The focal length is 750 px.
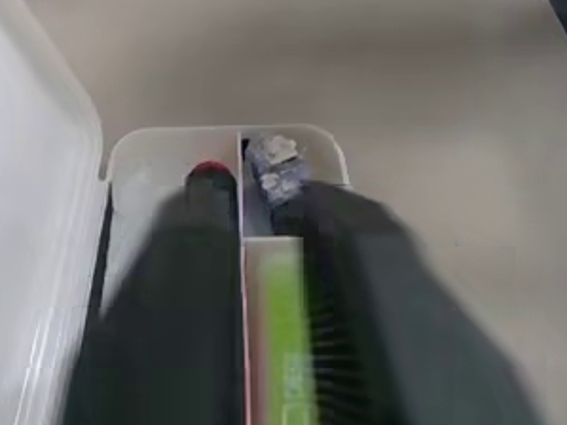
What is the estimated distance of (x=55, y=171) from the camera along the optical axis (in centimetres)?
24.6

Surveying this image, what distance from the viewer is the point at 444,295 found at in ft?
0.24

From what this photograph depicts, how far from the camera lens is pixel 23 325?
0.21 meters

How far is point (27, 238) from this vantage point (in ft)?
0.72

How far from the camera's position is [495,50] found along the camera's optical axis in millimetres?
372

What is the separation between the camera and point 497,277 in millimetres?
265

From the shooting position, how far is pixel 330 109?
0.33 metres

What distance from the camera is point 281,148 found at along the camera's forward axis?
0.27 metres

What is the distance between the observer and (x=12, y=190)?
216 mm

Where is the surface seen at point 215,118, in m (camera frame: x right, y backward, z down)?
(-0.030, -0.322, -0.041)

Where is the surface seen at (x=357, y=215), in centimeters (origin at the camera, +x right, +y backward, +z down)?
(0.8, -8.3, 0.0)
